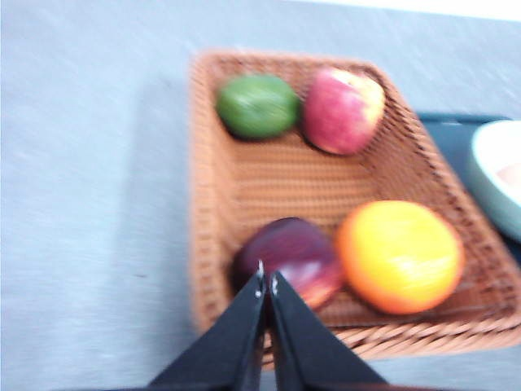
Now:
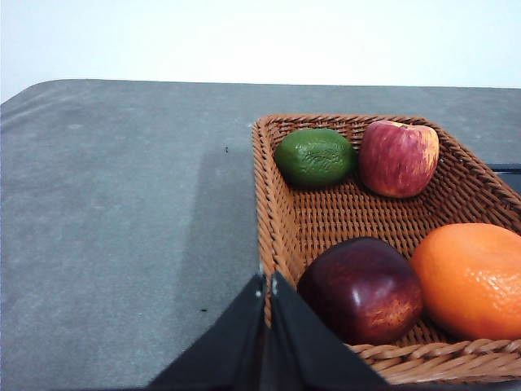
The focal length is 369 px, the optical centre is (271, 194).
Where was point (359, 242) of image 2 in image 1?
[289, 227]
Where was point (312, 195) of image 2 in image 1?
[254, 146]
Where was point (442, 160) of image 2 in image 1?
[386, 116]
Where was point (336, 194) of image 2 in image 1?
[278, 146]
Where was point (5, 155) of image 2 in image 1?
out of view
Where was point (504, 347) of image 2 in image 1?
[404, 332]
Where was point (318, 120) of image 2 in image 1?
[265, 62]
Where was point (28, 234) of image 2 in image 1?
out of view
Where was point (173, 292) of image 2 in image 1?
[109, 257]
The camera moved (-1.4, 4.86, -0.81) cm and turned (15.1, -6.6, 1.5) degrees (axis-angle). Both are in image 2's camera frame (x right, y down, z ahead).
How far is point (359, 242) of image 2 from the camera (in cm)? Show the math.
Same point in image 1: (289, 227)
Lens distortion: small
Without the rotation = (289, 227) rotated by (-15.1, 6.6, -1.5) degrees = (337, 330)
Disparity in y = 330 - 242 = 88 px
Pixels from centre = 330 - 194 = 136 px
Depth = (focal length * move down - pixels from centre * move ahead) / disparity = (369 * 4.86 - 136 * (-0.81)) / 88 = (1793.34 - (-110.16)) / 88 = 1903.5 / 88 = 21.6 cm
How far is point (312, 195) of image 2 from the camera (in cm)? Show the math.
Same point in image 1: (254, 146)
Lens distortion: small
Without the rotation = (254, 146) rotated by (-15.1, 6.6, -1.5) degrees = (297, 244)
Disparity in y = 244 - 195 = 49 px
Pixels from centre = 244 - 194 = 50 px
Depth = (focal length * move down - pixels from centre * move ahead) / disparity = (369 * 4.86 - 50 * (-0.81)) / 49 = (1793.34 - (-40.5)) / 49 = 1833.84 / 49 = 37.4 cm
